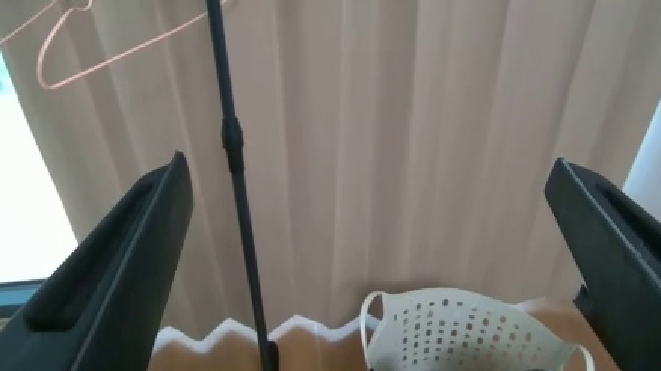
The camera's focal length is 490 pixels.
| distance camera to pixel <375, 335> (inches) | 40.5 |
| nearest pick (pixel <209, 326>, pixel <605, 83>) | pixel <605, 83> |
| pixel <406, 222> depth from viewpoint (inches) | 47.7 |
